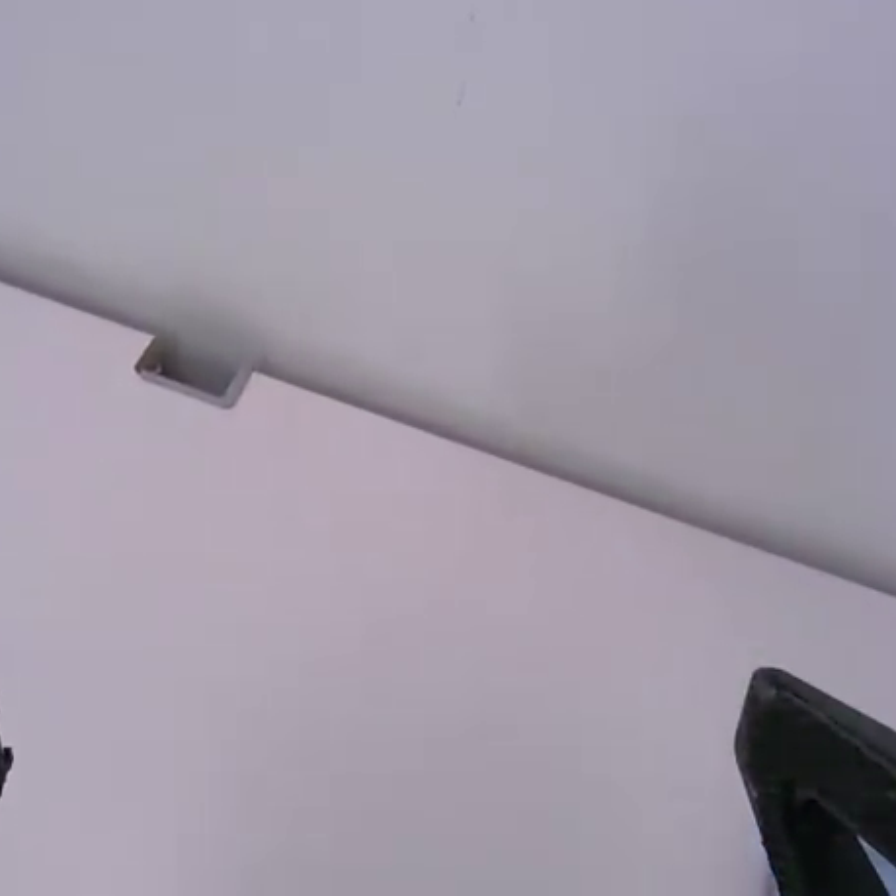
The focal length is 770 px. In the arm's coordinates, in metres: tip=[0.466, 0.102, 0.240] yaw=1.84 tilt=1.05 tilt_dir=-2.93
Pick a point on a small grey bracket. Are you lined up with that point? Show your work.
Small grey bracket: pixel (202, 377)
Going straight down, the gripper lands at: (304, 878)
Error right in the picture: about -0.076 m
Error up in the picture: about 0.279 m
Picture right, in the arm's axes = (cos(yaw), sin(yaw)) = (cos(1.84), sin(1.84)) = (-0.266, 0.964)
Picture up, in the arm's axes = (-sin(yaw), cos(yaw)) = (-0.964, -0.266)
Move = error right * picture right + error up * picture up = -0.076 * (-0.266, 0.964) + 0.279 * (-0.964, -0.266) = (-0.249, -0.147) m
New position = tip + move = (0.466, 0.102) + (-0.249, -0.147) = (0.217, -0.045) m
Length of the move = sqrt((-0.249)^2 + (-0.147)^2) = 0.289 m
Lined up (within 0.02 m)? 0.289 >= 0.02, so no
